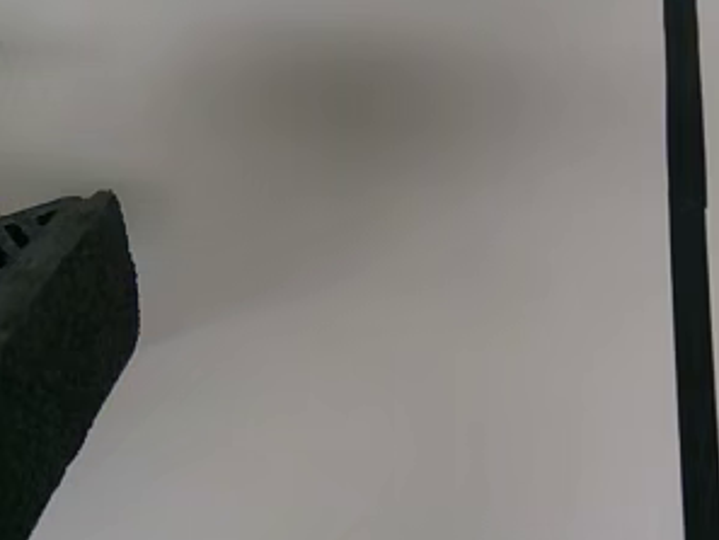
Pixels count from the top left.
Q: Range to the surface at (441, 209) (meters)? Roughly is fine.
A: 0.46 m
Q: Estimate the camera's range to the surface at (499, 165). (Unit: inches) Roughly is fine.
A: 18 in
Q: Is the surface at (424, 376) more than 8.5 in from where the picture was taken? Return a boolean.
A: true
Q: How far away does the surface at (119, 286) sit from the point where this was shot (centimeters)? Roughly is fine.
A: 12 cm
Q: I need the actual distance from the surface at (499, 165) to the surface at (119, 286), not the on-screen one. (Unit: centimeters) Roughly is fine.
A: 37 cm
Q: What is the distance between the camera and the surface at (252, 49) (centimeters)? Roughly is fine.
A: 50 cm
